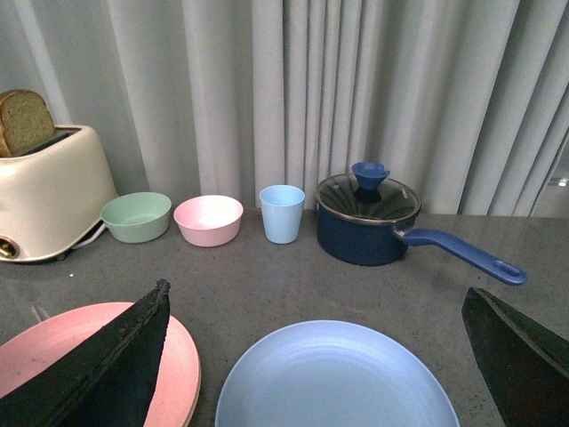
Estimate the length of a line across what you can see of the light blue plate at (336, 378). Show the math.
True span ~ 20.9 cm
Edge pixels: (228, 373), (432, 373)
Span in the image = 432 - 228 = 204 px
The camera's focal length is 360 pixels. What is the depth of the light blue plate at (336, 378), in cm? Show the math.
Depth = focal length * true span / span in the image = 360 * 20.9 / 204 = 36.9 cm
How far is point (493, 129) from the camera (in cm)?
63.5
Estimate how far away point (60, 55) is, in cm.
58.9
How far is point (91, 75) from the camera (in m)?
0.627
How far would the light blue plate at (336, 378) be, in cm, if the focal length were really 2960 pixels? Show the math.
Depth = focal length * true span / span in the image = 2960 * 20.9 / 204 = 303.3 cm
